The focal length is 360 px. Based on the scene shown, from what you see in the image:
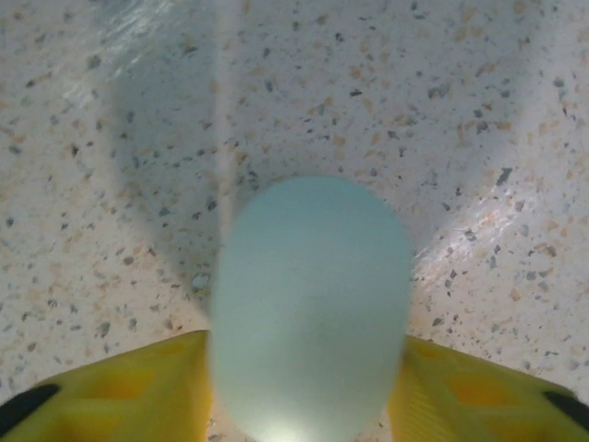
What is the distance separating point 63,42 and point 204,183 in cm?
5.0

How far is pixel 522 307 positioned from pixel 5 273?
0.141 m

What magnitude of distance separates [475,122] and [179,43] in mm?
79

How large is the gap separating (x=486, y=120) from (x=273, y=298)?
7.2cm

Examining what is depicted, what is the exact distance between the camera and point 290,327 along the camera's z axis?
6.8 centimetres

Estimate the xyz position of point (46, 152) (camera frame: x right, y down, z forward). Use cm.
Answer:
(-6.4, -1.8, 9.2)

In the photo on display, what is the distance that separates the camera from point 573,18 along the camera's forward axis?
90 millimetres

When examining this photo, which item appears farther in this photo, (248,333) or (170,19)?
(170,19)

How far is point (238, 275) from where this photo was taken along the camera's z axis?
0.226ft

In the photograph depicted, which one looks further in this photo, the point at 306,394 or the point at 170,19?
the point at 170,19

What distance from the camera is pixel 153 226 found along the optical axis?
3.72 inches

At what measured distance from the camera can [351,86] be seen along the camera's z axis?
3.59 inches

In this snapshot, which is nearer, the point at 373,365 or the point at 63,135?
the point at 373,365

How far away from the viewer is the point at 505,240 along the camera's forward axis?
0.096 meters

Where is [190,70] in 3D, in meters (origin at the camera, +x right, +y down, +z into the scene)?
(-0.026, -0.038, 0.090)

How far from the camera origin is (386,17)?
9.0 centimetres

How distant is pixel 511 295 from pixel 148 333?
10.0 cm

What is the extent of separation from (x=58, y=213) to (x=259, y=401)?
0.071 meters

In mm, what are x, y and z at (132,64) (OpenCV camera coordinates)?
(-41, -39, 90)

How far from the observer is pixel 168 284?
9.6 centimetres

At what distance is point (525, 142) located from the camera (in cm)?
9.3
